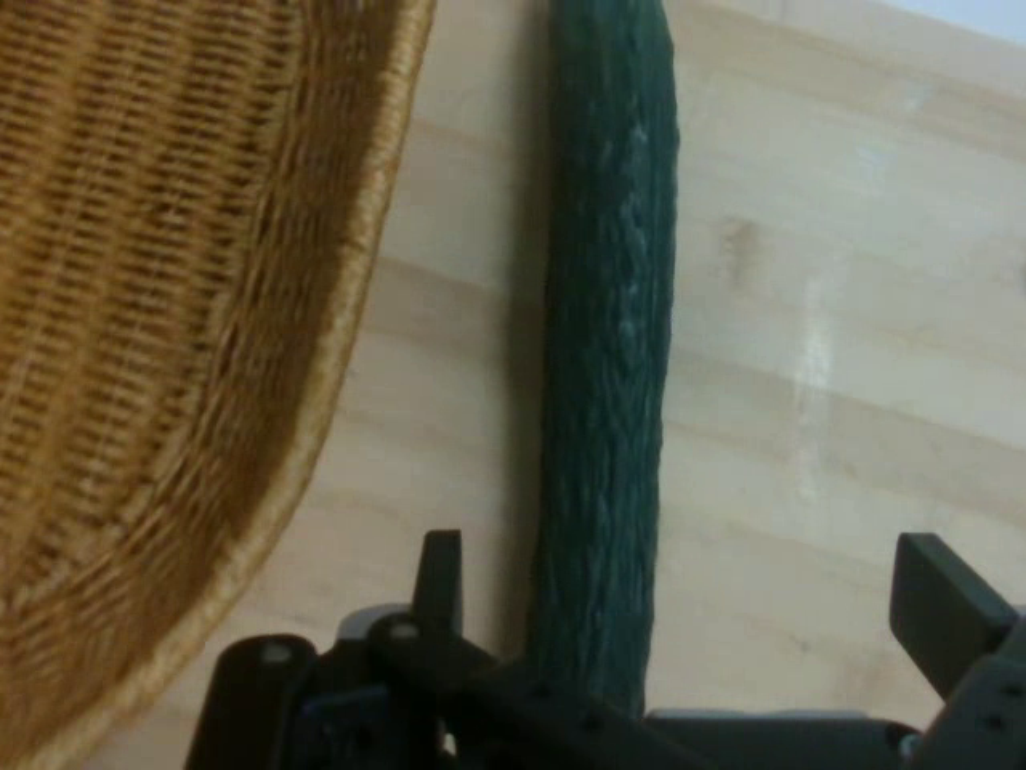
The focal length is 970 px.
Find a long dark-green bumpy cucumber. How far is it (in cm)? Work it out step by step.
Pixel: (614, 103)
Edges: (546, 353), (667, 357)
Span in pixels = sqrt((667 - 546)^2 + (357 - 353)^2) = 121 px
Physical span: about 3.5 cm
Distance = focal length * physical span / span in pixels = 970 * 3.5 / 121 = 28.1 cm
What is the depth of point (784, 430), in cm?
30.9
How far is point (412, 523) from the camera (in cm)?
29.2
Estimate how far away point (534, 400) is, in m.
0.304
